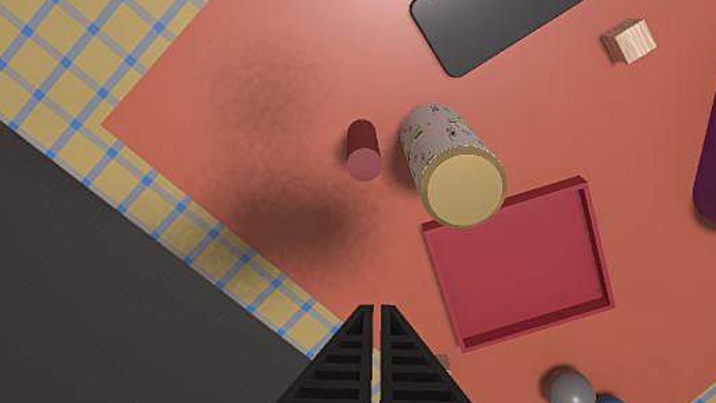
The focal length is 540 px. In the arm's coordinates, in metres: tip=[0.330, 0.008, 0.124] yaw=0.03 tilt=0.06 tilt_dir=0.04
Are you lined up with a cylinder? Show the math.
Cylinder: at (363, 151)
Where the gripper would land: (362, 153)
Error right in the image: about 0.001 m
Error up in the image: about 0.002 m
Image right, in the arm's axes = (cos(yaw), sin(yaw)) = (cos(0.03), sin(0.03)) = (1.000, 0.030)
Image up, in the arm's axes = (-sin(yaw), cos(yaw)) = (-0.030, 1.000)
Move = error right * image right + error up * image up = 0.001 * (1.000, 0.030) + 0.002 * (-0.030, 1.000) = (0.001, 0.002) m
Target = tip + move = (0.330, 0.008) + (0.001, 0.002) = (0.331, 0.010) m
Length of the move = sqrt(0.001^2 + 0.002^2) = 0.002 m
Lined up (within 0.02 m)? 0.002 < 0.02, so yes
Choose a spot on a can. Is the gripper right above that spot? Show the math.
Can: at (451, 167)
Where the gripper would land: (362, 153)
Error right in the image: about 0.051 m
Error up in the image: about 0.006 m, ignoring height (the point only appears below the landing spot because of the viewpoint)
Image right, in the arm's axes = (cos(yaw), sin(yaw)) = (cos(0.03), sin(0.03)) = (1.000, 0.030)
Image up, in the arm's axes = (-sin(yaw), cos(yaw)) = (-0.030, 1.000)
Move = error right * image right + error up * image up = 0.051 * (1.000, 0.030) + 0.006 * (-0.030, 1.000) = (0.051, 0.008) m
Target = tip + move = (0.330, 0.008) + (0.051, 0.008) = (0.381, 0.016) m
Length of the move = sqrt(0.051^2 + 0.008^2) = 0.052 m
Lined up (within 0.02 m)? 0.052 >= 0.02, so no
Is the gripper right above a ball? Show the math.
Ball: at (570, 395)
Where the gripper would land: (362, 153)
Error right in the image: about 0.188 m
Error up in the image: about -0.236 m
Image right, in the arm's axes = (cos(yaw), sin(yaw)) = (cos(0.03), sin(0.03)) = (1.000, 0.030)
Image up, in the arm's axes = (-sin(yaw), cos(yaw)) = (-0.030, 1.000)
Move = error right * image right + error up * image up = 0.188 * (1.000, 0.030) + (-0.236) * (-0.030, 1.000) = (0.195, -0.230) m
Target = tip + move = (0.330, 0.008) + (0.195, -0.230) = (0.525, -0.222) m
Length of the move = sqrt(0.195^2 + (-0.230)^2) = 0.302 m
Lined up (within 0.02 m)? 0.302 >= 0.02, so no
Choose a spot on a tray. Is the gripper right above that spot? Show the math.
Tray: at (523, 265)
Where the gripper would land: (362, 153)
Error right in the image: about 0.147 m
Error up in the image: about -0.128 m
Image right, in the arm's axes = (cos(yaw), sin(yaw)) = (cos(0.03), sin(0.03)) = (1.000, 0.030)
Image up, in the arm's axes = (-sin(yaw), cos(yaw)) = (-0.030, 1.000)
Move = error right * image right + error up * image up = 0.147 * (1.000, 0.030) + (-0.128) * (-0.030, 1.000) = (0.151, -0.124) m
Target = tip + move = (0.330, 0.008) + (0.151, -0.124) = (0.481, -0.116) m
Length of the move = sqrt(0.151^2 + (-0.124)^2) = 0.195 m
Lined up (within 0.02 m)? 0.195 >= 0.02, so no
